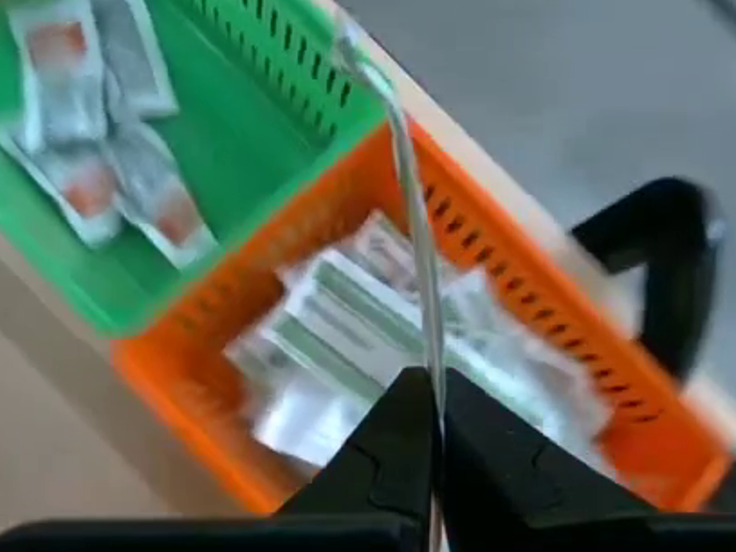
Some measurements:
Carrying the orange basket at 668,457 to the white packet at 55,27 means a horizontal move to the left in the frame.
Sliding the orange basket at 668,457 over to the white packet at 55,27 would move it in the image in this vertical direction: up.
